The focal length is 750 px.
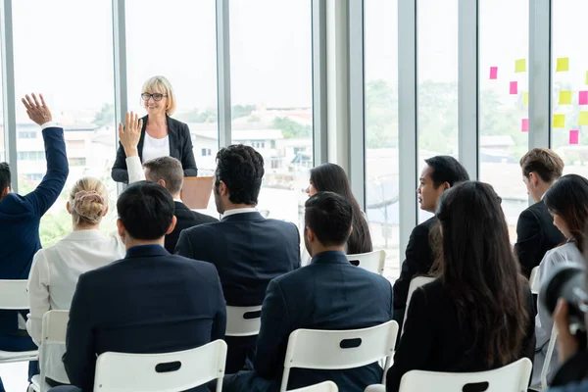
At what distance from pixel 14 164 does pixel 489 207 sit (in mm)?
4445

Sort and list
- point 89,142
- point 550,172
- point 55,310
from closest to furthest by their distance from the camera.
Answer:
point 55,310, point 550,172, point 89,142

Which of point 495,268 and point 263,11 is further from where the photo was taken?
point 263,11

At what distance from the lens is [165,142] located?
17.6 ft

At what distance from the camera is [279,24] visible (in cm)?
676

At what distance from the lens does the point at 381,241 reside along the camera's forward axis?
6469 mm

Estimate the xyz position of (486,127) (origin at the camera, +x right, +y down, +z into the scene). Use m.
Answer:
(1.40, -0.49, 5.47)

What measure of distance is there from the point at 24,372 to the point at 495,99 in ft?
12.0

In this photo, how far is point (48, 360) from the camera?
3002 millimetres

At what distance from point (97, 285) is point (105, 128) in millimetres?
3967

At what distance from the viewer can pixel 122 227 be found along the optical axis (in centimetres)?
251

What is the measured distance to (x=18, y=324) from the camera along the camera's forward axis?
143 inches

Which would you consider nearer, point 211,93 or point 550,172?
point 550,172

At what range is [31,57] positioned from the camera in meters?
5.75

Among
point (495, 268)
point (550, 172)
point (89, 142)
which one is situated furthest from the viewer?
point (89, 142)

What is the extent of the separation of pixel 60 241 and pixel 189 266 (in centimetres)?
85

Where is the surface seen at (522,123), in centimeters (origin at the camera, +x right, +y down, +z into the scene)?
(156, -49, 514)

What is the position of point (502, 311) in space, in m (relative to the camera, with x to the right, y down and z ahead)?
(0.59, 0.33, 2.15)

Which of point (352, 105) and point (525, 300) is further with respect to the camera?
point (352, 105)

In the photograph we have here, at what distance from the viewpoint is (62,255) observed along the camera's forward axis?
3.03 metres

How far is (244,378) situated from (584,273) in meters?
2.11

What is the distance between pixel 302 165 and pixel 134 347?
15.4 ft

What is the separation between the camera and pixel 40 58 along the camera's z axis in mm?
5789
